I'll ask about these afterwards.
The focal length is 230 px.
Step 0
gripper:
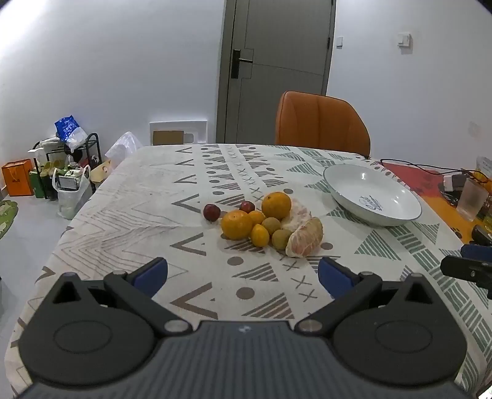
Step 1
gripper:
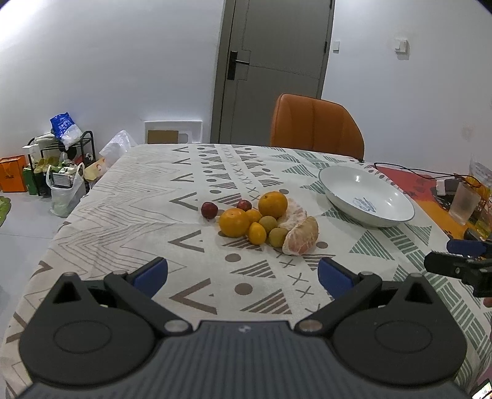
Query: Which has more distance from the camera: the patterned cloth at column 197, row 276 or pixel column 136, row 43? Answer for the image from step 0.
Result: pixel column 136, row 43
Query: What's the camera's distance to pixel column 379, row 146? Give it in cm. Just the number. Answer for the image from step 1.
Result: 115.3
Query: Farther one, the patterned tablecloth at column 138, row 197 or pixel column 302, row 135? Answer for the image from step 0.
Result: pixel column 302, row 135
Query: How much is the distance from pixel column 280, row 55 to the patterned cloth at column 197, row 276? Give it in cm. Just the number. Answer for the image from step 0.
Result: 178.1
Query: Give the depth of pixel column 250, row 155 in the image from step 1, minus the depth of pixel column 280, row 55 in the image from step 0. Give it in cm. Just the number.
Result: -92.4
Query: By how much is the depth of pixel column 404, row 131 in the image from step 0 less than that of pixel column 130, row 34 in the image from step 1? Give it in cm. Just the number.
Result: 22.5
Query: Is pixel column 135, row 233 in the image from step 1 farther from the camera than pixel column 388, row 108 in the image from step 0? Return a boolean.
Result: False
